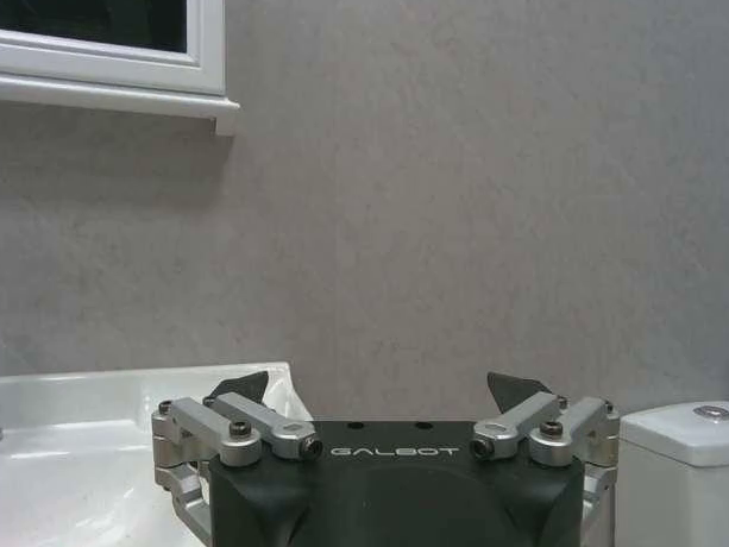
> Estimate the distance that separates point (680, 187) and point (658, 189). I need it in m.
0.066 meters
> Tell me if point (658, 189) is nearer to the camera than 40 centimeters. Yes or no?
no
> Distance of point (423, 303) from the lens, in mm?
840 millimeters
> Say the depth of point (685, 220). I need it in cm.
103.8 centimeters
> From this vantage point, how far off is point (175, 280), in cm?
70.6 centimeters
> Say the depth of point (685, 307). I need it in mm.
1039 millimeters
